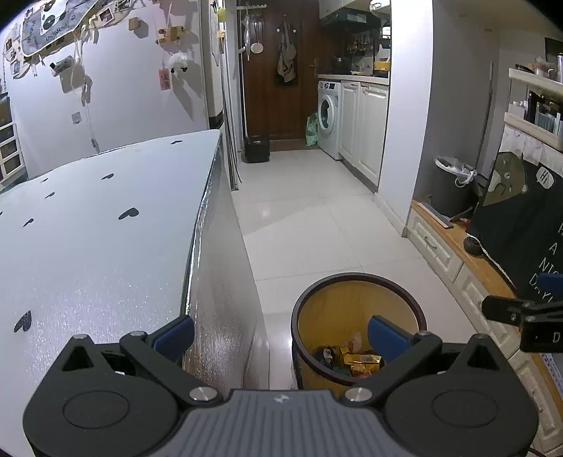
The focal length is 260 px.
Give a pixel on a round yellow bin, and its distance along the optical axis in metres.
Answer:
(337, 309), 0.580 metres

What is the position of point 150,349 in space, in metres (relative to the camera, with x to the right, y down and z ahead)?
(-0.046, 0.033, 0.080)

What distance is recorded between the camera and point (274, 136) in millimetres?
3085

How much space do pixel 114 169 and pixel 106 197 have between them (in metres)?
0.15

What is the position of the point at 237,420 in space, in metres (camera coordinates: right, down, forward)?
(-0.010, 0.037, 0.051)

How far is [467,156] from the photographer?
114.1 cm

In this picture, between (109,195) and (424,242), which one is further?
(424,242)

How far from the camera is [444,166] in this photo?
111.8 cm

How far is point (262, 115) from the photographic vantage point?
2872 mm

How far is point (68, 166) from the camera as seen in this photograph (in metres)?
0.54

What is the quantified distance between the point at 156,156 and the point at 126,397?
1.680ft

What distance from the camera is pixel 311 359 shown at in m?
0.39

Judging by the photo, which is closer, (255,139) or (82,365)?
(82,365)

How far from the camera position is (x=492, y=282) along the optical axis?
843 mm

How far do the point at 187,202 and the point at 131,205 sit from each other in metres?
0.08

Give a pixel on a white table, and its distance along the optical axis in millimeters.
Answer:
[105, 229], 250 millimeters

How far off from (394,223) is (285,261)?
781 millimetres

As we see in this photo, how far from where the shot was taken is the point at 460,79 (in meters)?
0.88

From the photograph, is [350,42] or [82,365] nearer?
[82,365]
